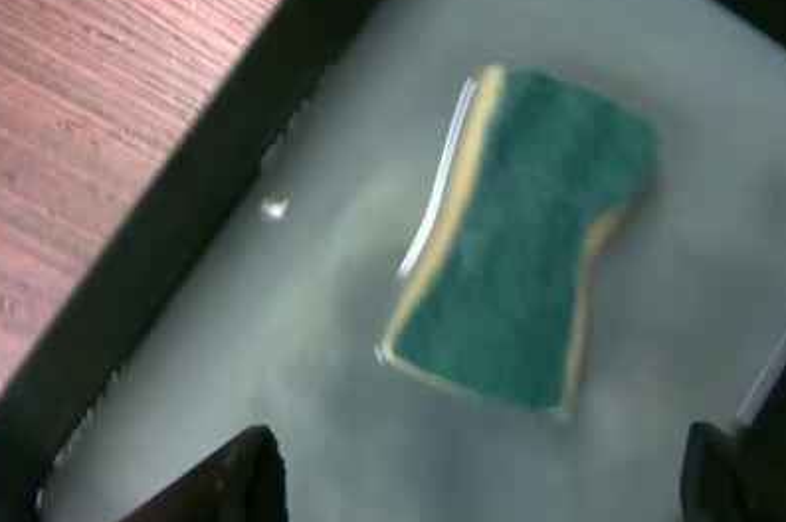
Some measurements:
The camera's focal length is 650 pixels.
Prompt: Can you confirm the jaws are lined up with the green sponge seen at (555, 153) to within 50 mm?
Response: yes

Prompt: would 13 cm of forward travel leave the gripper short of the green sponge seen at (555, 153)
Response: no

